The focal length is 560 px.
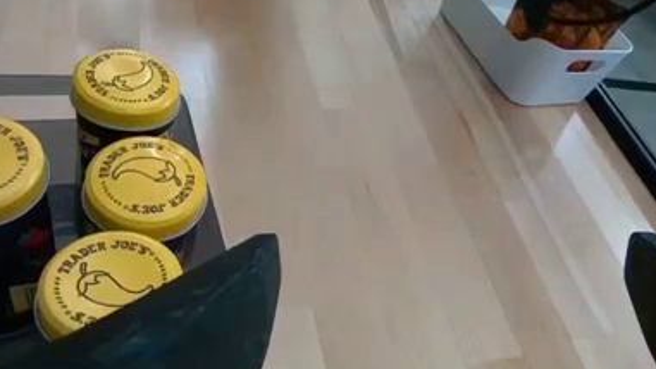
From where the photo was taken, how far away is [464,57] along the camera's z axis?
1.992 feet

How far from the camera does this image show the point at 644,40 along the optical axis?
318.6 cm

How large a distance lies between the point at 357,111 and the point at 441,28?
211mm

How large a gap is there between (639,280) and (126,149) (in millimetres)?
218

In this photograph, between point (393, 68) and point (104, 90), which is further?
point (393, 68)

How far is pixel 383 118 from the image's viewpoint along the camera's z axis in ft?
1.643

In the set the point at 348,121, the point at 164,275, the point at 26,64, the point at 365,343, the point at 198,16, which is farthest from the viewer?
the point at 198,16

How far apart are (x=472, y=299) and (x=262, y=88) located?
244 millimetres

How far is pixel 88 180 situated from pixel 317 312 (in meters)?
0.168

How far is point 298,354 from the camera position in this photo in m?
0.337

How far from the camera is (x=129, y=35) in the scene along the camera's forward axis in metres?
0.480

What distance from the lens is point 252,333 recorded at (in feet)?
0.311

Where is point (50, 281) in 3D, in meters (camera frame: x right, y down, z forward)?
(-0.097, 0.034, 0.212)

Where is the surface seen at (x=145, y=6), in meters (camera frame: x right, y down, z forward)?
(-0.159, -0.158, 0.511)

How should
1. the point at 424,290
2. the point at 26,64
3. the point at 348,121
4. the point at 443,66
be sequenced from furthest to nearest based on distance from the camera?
the point at 443,66 > the point at 348,121 > the point at 26,64 > the point at 424,290

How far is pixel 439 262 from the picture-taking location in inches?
16.11

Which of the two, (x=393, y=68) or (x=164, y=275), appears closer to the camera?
(x=164, y=275)

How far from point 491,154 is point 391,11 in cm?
22.3

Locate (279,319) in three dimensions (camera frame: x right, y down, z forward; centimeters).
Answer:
(-2.8, 8.2, 34.8)

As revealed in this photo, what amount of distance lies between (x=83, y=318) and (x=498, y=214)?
1.122ft

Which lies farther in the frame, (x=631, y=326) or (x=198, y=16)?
(x=198, y=16)

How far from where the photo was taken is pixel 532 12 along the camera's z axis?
49.5 cm

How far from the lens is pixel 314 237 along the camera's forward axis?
39.5 cm
